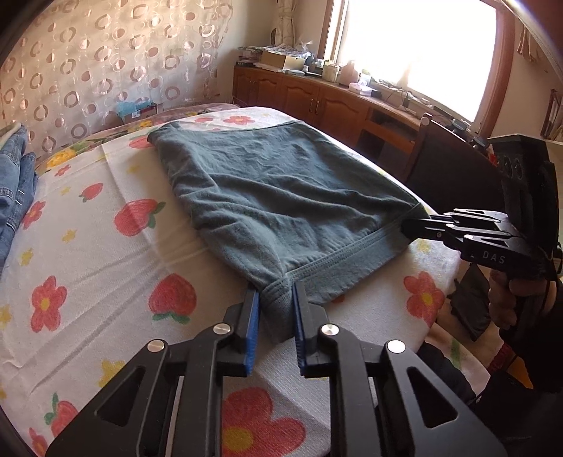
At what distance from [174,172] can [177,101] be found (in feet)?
6.445

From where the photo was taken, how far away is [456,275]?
0.585 feet

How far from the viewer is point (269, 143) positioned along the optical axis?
27.6cm

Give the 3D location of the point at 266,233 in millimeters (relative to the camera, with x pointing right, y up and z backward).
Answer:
(-7, 3, -161)

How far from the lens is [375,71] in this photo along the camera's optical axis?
1191mm

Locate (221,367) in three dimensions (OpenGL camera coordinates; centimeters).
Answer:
(-1.9, -4.5, -6.4)

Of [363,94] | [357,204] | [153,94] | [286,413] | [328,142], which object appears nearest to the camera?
[286,413]

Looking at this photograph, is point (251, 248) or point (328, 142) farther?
point (328, 142)

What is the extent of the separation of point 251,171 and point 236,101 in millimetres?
2155

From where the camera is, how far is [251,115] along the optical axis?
14.83 inches

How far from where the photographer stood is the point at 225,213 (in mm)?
155

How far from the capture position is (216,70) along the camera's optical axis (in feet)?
5.131

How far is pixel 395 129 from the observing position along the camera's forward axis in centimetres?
99.9

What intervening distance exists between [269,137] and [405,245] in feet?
0.751

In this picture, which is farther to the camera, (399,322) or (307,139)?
(307,139)

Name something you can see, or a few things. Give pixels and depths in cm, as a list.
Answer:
- flowered white towel (106, 246): 14.4 cm

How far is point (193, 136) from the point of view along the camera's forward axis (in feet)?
0.845

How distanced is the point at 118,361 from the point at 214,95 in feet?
7.407
